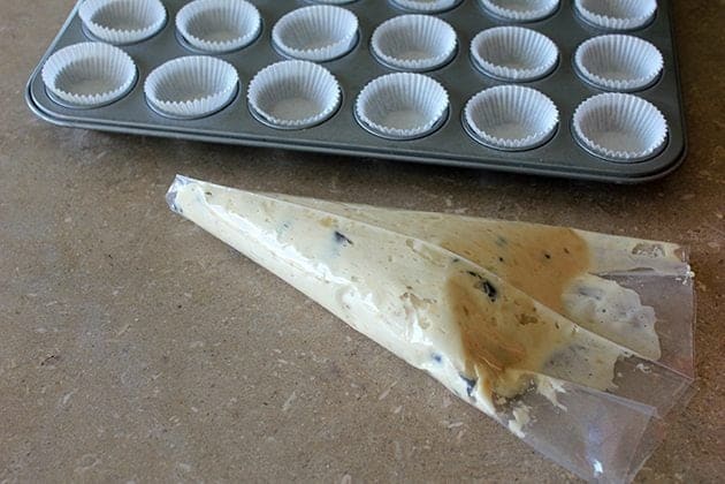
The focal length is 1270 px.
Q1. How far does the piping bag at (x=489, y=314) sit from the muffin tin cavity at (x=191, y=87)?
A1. 9.1 in

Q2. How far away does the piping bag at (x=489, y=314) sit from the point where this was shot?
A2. 22.1 in

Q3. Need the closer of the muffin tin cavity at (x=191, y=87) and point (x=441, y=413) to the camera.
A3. Point (x=441, y=413)

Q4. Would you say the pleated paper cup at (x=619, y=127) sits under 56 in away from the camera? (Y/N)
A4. Y

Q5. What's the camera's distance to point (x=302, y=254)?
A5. 23.0 in

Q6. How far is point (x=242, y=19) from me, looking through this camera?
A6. 28.5 in

